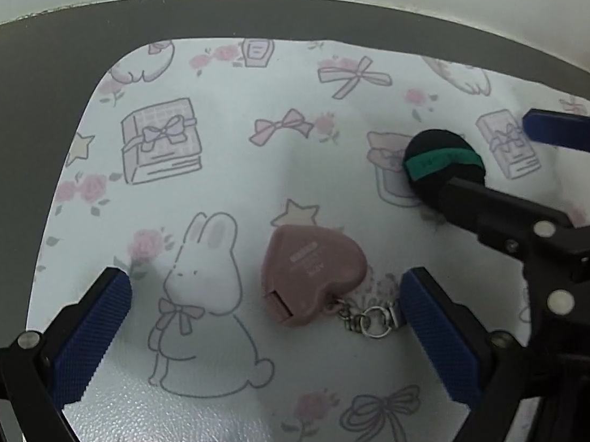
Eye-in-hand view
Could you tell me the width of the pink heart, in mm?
approx. 34 mm
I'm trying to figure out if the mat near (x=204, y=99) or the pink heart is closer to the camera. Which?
the pink heart
